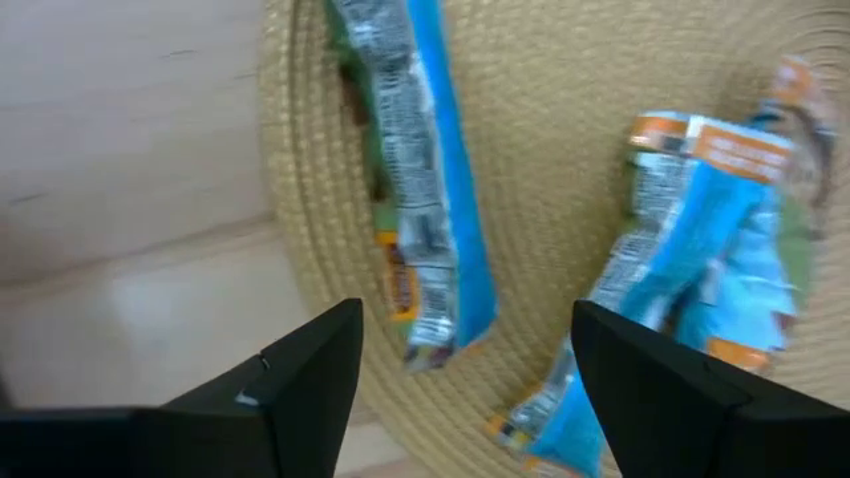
left or right for the blue-and-orange bar near 711,226
Tell me briefly.
Answer: From what I can see, right.
Compute the lateral displacement of the blue bar near 423,199 from the center of the fingertips. I need it in centimetres. No need to be exact. Tell me briefly.
Answer: Approximately 1 cm left.
In the hand cam, gripper up or down to aim squarely at the blue-and-orange bar near 711,226? Tell me briefly.
Answer: Up, toward the blue-and-orange bar near 711,226.
How much distance separates the camera from the blue bar near 423,199, in centimetres? No need to be exact. Tell me briefly.
Answer: Roughly 12 cm from the viewpoint.
